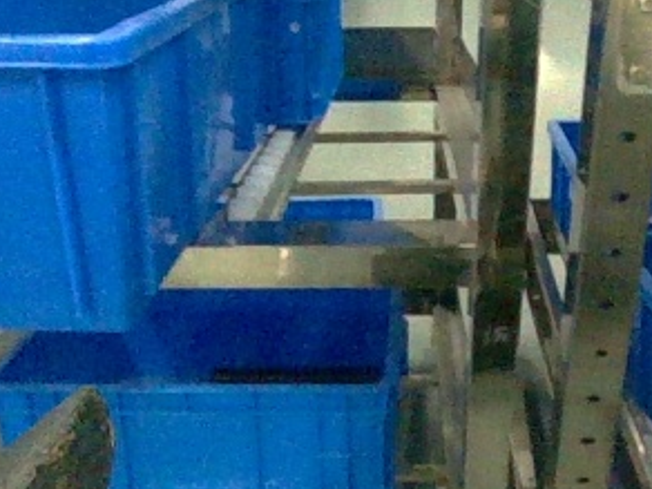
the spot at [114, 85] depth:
48 cm
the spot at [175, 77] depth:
57 cm
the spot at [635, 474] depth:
96 cm
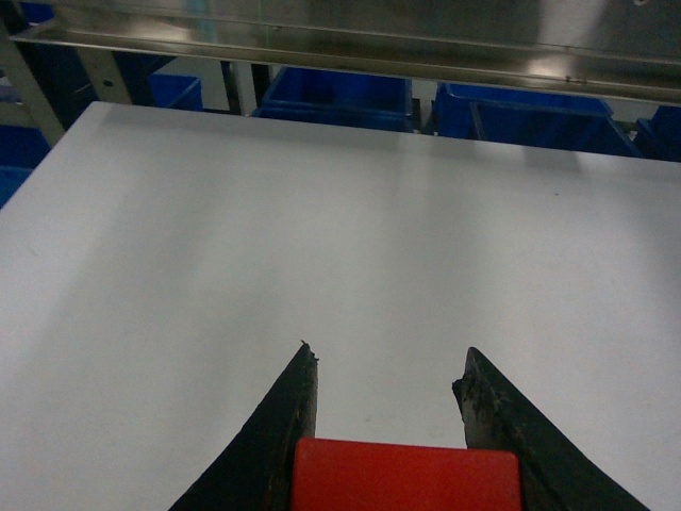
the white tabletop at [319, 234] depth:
36 cm
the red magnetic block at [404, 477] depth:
6 cm
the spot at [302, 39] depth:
35 cm
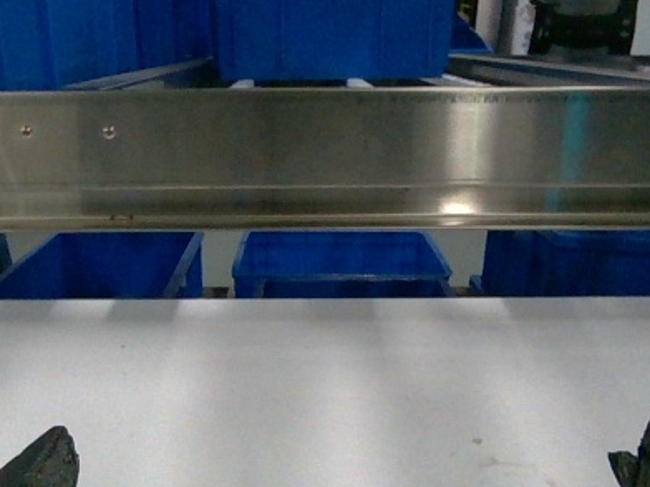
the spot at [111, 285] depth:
158 cm
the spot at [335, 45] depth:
96 cm
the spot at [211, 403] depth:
44 cm
